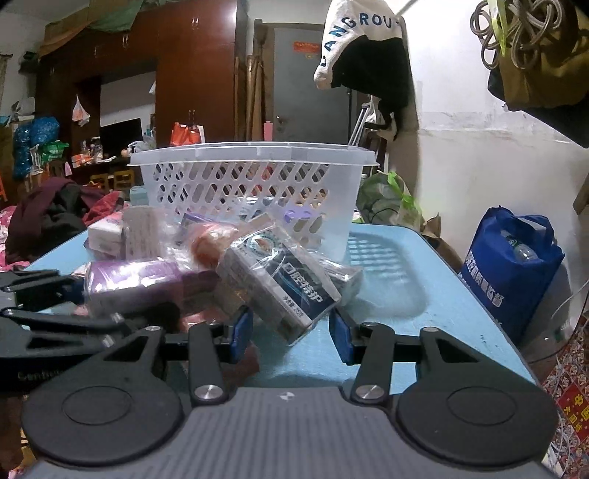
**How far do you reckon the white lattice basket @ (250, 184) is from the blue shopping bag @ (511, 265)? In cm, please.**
51.0 cm

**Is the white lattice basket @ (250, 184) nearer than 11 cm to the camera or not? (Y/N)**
N

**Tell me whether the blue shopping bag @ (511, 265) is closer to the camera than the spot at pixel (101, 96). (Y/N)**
Y

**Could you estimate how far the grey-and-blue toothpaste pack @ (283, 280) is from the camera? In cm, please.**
12.8 cm

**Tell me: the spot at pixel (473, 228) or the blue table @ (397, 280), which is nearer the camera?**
The blue table @ (397, 280)

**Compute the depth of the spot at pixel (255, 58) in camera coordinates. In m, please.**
2.342 m

